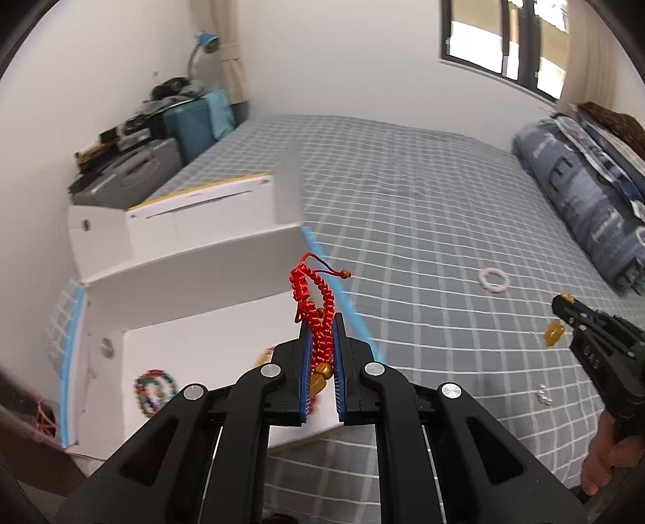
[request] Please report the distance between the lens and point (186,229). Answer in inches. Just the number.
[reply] 18.5
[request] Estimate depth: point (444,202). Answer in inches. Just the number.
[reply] 24.8
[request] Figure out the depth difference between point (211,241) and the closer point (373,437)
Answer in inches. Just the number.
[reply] 2.2
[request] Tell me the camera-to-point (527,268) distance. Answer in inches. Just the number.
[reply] 16.8
